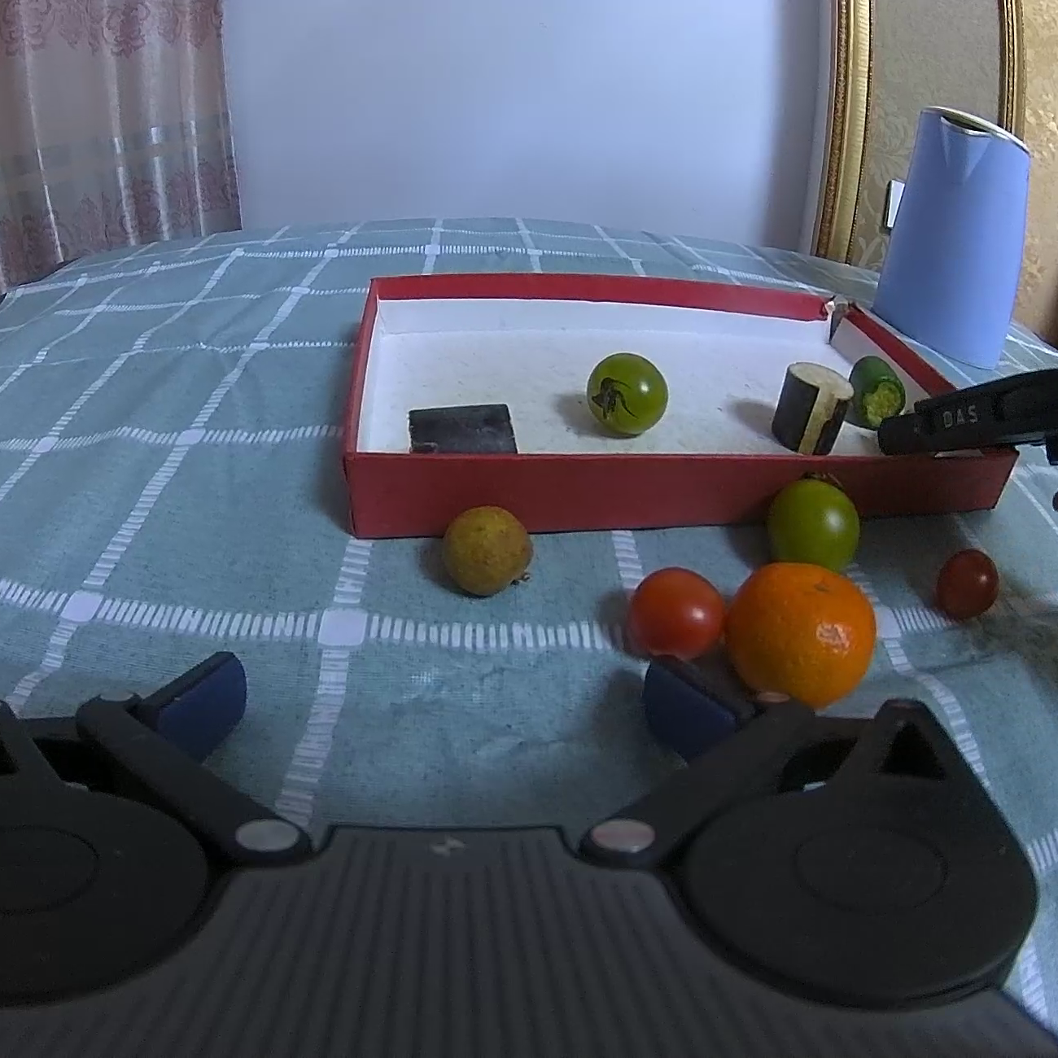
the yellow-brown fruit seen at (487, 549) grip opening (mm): 26
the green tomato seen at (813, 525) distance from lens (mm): 169
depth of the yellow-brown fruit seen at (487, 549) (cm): 16.8
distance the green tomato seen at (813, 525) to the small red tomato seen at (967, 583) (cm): 7.2
